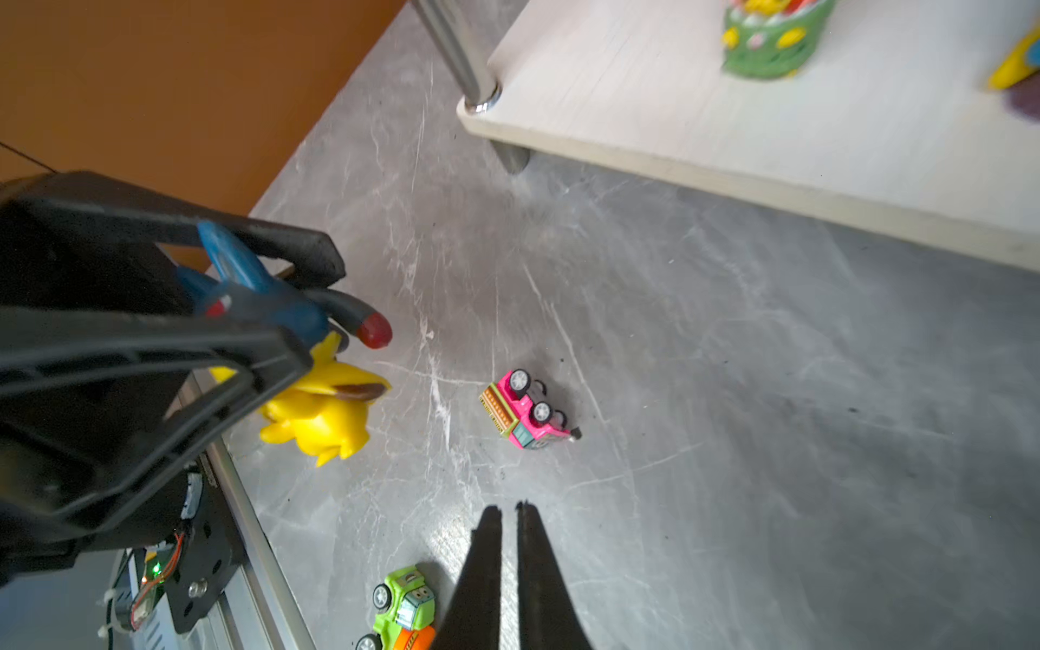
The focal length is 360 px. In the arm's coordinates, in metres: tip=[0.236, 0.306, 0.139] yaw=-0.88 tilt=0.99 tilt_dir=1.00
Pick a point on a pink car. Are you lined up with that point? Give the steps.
Pink car: at (526, 410)
Going straight down, the gripper lands at: (602, 511)
Error right in the picture ≈ -0.032 m
Error up in the picture ≈ 0.049 m
Picture right, in the arm's axes = (cos(yaw), sin(yaw)) = (cos(-0.88), sin(-0.88)) = (0.637, -0.771)
Picture up, in the arm's axes = (-sin(yaw), cos(yaw)) = (0.771, 0.637)
Move = error right · picture right + error up · picture up = -0.032 · (0.637, -0.771) + 0.049 · (0.771, 0.637) = (0.017, 0.056) m
Goal = tip + move = (0.236, 0.306) + (0.017, 0.056) = (0.253, 0.362) m
Length of the move = √(0.017² + 0.056²) = 0.059 m
Lined up (within 0.02 m)? 0.059 ≥ 0.02, so no
